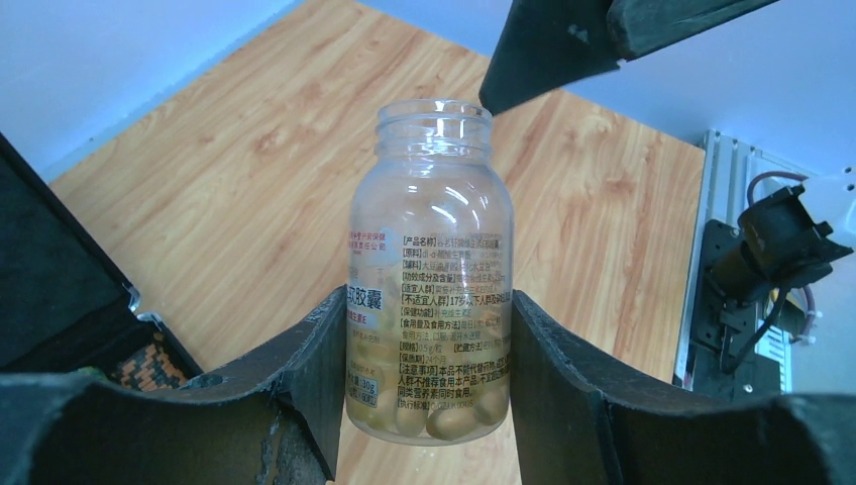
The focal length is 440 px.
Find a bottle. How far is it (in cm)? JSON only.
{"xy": [432, 212], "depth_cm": 11.2}
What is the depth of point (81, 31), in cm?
46.9
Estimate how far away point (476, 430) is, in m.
0.116
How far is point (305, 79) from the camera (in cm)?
63.4
